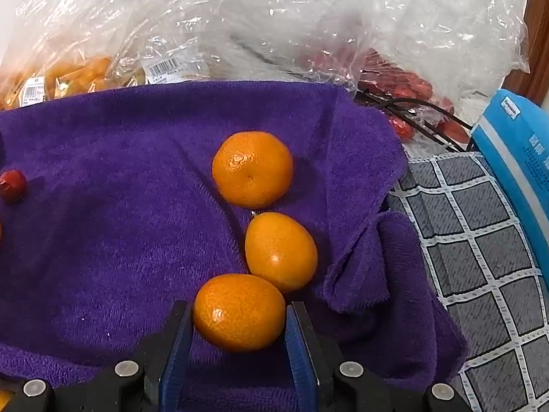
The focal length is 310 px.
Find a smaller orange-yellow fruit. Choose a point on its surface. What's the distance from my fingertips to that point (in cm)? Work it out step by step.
Where the fingertips would meet: pixel (241, 317), depth ≈ 12.9 cm
Smaller orange-yellow fruit: pixel (279, 248), depth ≈ 13.1 cm
Ahead = object depth - fingertip depth = 13.1 - 12.9 = 0.2 cm
Right of the fingertips ≈ 1.6 cm
Down from the fingertips ≈ -2.9 cm
Distance = √(ahead² + right² + down²) = √(0.2² + 1.6² + (-2.9)²) = 3.3 cm
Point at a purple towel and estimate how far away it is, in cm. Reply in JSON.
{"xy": [122, 226], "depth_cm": 17.2}
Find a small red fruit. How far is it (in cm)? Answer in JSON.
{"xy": [12, 185], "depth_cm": 17.8}
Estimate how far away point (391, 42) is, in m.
0.248
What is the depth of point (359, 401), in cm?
6.4
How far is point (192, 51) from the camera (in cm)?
22.0
